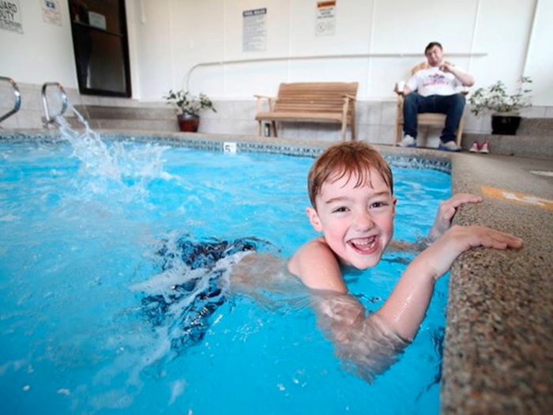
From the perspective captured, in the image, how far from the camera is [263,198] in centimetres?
313

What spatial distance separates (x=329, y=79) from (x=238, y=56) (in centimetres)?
223

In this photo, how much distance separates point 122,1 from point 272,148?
628 centimetres

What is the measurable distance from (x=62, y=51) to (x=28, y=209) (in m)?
6.48

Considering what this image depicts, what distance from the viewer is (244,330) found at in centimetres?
118

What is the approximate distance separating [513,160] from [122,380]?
448 cm

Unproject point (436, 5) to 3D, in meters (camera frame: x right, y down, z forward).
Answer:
(2.64, -3.34, 5.64)

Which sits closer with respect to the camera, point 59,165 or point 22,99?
point 59,165

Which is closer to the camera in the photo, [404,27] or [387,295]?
[387,295]

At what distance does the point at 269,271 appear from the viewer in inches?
57.3

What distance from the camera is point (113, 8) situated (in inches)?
322

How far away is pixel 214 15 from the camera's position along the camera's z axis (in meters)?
7.68

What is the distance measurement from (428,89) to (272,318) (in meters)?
5.09

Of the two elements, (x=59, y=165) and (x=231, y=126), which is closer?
(x=59, y=165)

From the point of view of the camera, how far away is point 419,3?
5.74 m

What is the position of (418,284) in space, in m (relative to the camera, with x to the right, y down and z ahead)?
(0.35, 0.19, 0.84)

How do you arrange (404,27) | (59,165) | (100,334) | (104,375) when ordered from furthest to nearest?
(404,27), (59,165), (100,334), (104,375)

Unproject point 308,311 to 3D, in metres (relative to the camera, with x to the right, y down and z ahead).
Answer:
(0.11, 0.36, 1.17)

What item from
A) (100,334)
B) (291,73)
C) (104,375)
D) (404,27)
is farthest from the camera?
(291,73)

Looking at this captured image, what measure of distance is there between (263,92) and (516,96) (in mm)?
4618

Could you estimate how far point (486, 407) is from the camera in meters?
0.33

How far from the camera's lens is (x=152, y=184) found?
139 inches

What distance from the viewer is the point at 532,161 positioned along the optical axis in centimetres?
398
